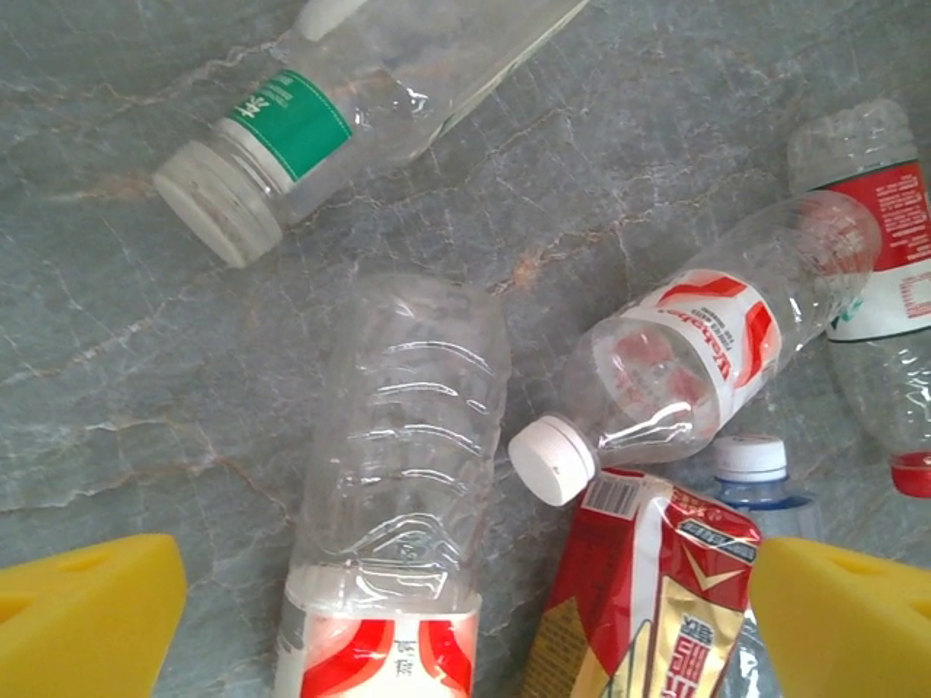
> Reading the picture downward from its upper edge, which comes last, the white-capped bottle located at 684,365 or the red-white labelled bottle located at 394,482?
The red-white labelled bottle.
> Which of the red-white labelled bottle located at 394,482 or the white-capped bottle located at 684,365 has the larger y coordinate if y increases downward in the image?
The red-white labelled bottle.
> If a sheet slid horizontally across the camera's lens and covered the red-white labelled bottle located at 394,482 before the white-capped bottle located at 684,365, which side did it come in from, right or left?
Left.
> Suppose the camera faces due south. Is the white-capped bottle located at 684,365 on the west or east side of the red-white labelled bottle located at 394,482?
West.
